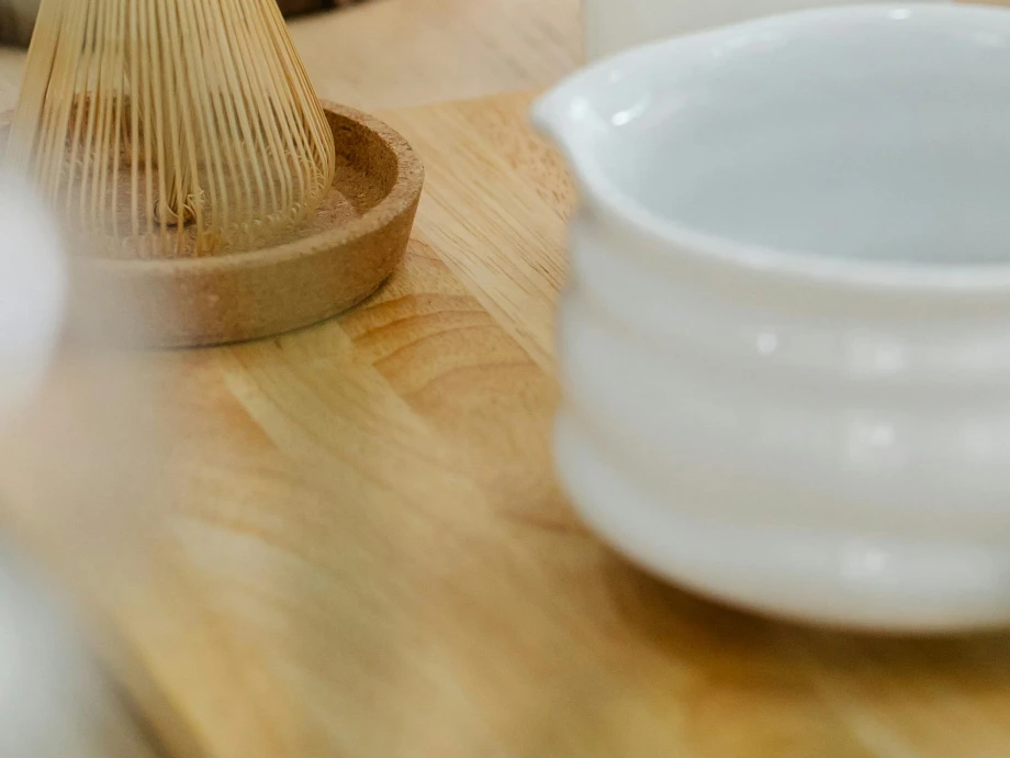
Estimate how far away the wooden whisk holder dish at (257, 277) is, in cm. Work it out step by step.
Edge pixels: (88, 338), (410, 148)
True span ≈ 6.6 cm
Span in pixels = √((410 − 88)² + (338 − 148)²) = 374 px
Focal length ≈ 6330 px
Depth = focal length × true span ÷ span in pixels = 6330 × 6.6 ÷ 374 = 111.7 cm
